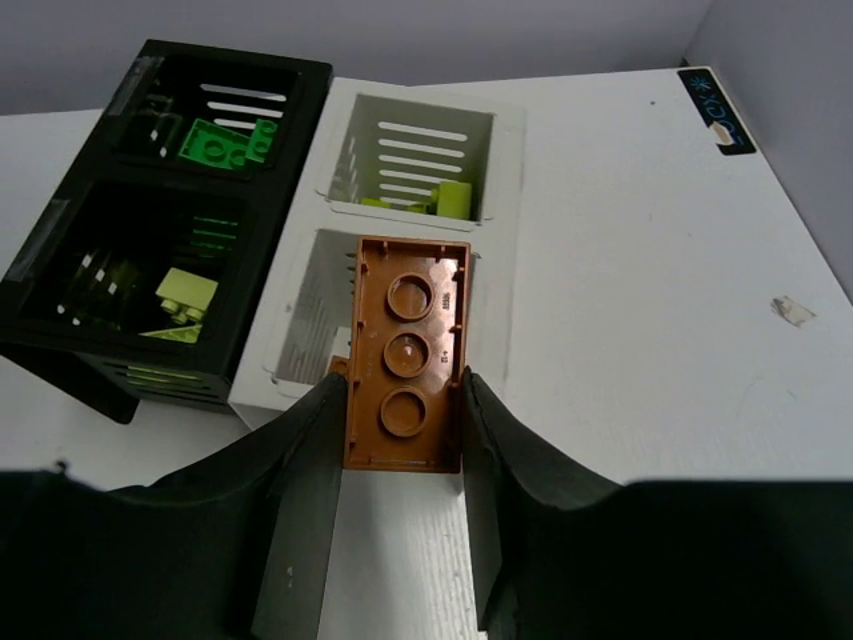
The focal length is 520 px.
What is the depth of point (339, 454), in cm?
13.0
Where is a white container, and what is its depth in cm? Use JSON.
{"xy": [505, 174], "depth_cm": 26.1}
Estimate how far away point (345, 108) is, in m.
0.273
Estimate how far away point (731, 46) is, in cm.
48.2
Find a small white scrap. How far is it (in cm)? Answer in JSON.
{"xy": [792, 311], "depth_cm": 38.8}
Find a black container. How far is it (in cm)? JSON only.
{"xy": [80, 212], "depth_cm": 23.8}
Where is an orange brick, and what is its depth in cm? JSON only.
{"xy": [404, 355], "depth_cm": 14.4}
